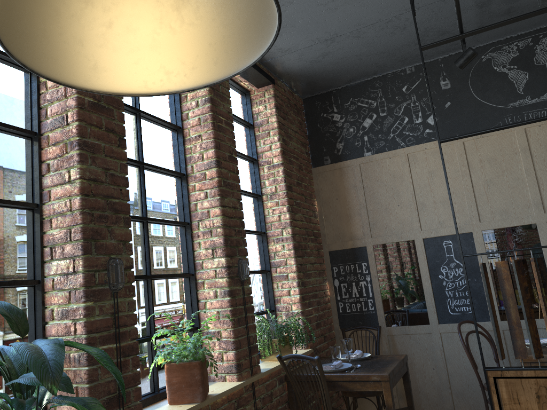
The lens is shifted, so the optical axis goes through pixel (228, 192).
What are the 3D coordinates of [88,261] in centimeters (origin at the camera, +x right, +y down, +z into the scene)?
(-59, 29, 199)

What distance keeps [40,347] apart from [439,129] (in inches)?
158

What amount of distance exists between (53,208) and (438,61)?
12.8 feet

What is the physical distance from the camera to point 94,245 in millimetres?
2040

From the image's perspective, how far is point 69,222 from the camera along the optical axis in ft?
6.68

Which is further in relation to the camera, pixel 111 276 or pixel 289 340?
pixel 289 340

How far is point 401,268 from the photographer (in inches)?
173

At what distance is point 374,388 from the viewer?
314 centimetres

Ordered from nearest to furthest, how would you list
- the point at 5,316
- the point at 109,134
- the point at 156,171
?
the point at 5,316, the point at 109,134, the point at 156,171

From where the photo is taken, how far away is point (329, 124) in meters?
4.93

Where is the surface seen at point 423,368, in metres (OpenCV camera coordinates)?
(1.74, 1.56, 4.20)

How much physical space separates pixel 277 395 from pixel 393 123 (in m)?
2.79

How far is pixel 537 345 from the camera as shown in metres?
2.39

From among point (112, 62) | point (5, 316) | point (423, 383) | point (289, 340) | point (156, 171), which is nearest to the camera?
point (112, 62)

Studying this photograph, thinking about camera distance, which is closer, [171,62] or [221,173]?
[171,62]

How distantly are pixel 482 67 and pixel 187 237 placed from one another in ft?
10.4

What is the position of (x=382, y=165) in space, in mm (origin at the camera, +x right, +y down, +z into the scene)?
(1503, -265, 4597)

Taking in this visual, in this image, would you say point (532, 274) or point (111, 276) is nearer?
point (111, 276)

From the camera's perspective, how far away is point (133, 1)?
3.69 feet

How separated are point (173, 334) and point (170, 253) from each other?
499mm

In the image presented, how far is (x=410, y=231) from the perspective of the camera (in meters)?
4.40

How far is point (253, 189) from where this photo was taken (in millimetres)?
4275

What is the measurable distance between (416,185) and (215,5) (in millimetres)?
3799
